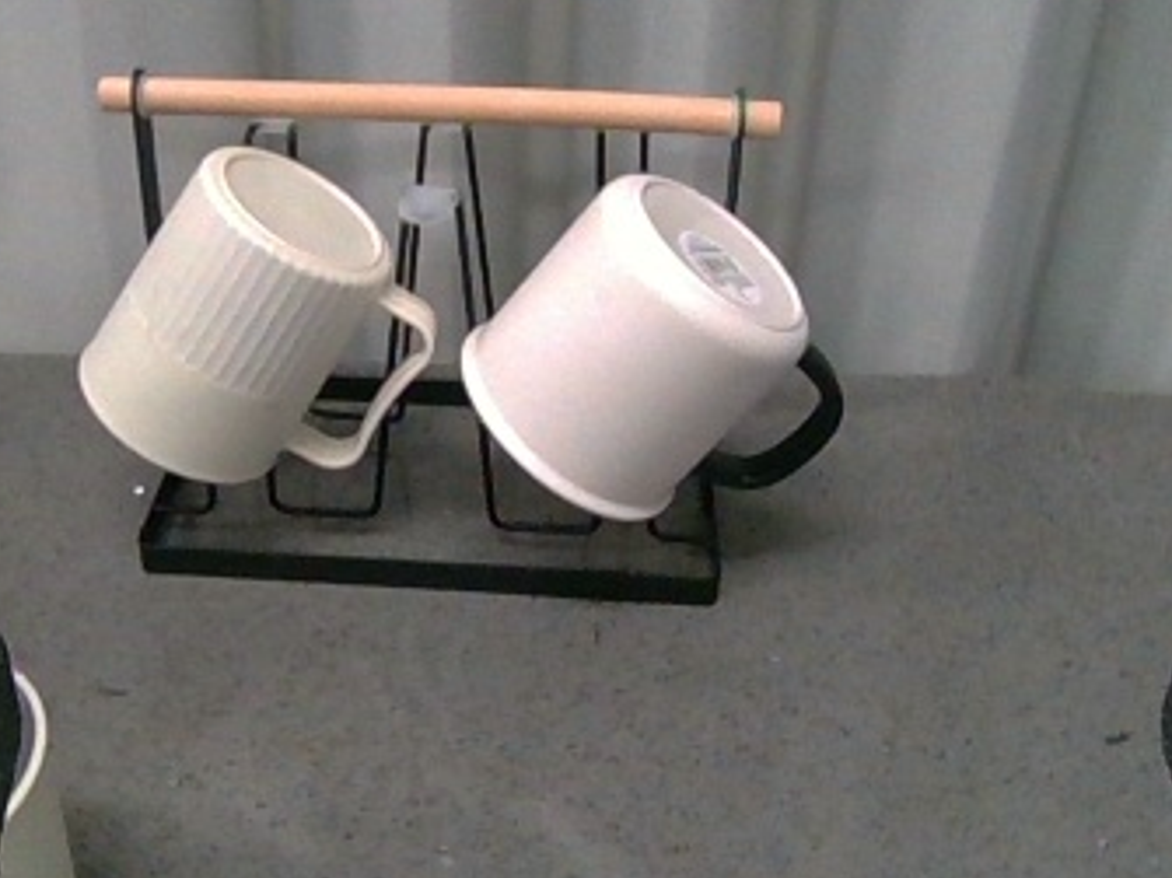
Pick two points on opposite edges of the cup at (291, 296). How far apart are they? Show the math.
Actual size ≈ 11.5 cm
Edges: (183, 473), (352, 199)
Size in pixels = √((352 − 183)² + (473 − 199)²) = 322 px
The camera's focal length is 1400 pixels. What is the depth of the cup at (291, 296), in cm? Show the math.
Depth = focal length × actual size / size in pixels = 1400 × 11.5 / 322 = 50.0 cm
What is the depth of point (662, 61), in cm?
62.8
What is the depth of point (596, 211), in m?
0.466
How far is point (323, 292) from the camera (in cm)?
46.6
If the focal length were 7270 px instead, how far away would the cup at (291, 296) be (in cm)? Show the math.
Depth = focal length × actual size / size in pixels = 7270 × 11.5 / 322 = 259.6 cm
